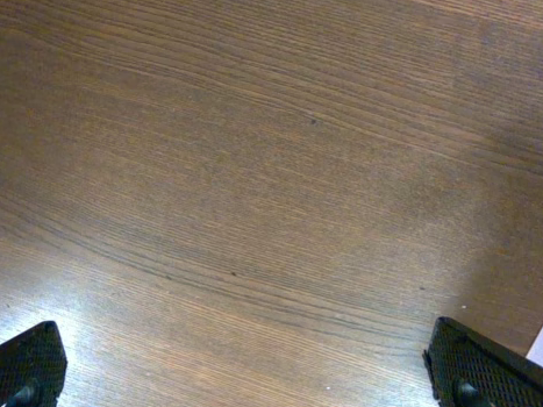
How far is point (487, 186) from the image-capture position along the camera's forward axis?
302 mm

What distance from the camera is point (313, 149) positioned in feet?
1.01

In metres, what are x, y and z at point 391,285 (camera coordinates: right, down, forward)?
(0.097, 0.067, 0.314)

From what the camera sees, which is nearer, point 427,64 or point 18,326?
point 427,64

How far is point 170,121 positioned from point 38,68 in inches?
5.01

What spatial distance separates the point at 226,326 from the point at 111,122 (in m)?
0.20

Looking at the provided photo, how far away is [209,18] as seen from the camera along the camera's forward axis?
0.30m

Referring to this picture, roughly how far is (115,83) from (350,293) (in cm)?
26.5

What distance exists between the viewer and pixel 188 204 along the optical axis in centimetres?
31.8

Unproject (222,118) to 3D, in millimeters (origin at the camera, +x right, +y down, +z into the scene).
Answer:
(-41, -70, 310)

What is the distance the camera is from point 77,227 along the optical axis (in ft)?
1.07

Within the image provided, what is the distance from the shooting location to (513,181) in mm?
300

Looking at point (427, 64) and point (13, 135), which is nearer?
point (427, 64)

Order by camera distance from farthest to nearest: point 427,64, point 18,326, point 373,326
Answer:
point 18,326, point 373,326, point 427,64

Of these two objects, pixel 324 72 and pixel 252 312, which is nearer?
pixel 324 72

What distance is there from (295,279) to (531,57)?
0.25 metres

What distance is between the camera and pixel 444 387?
0.297 ft

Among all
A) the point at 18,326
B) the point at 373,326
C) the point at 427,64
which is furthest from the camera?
the point at 18,326

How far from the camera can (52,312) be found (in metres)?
0.34

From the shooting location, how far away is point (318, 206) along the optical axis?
1.022 feet

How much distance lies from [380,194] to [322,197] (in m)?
0.05

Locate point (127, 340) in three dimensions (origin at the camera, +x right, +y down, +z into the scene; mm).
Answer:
(-131, 124, 333)

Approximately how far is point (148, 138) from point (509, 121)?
0.940 ft
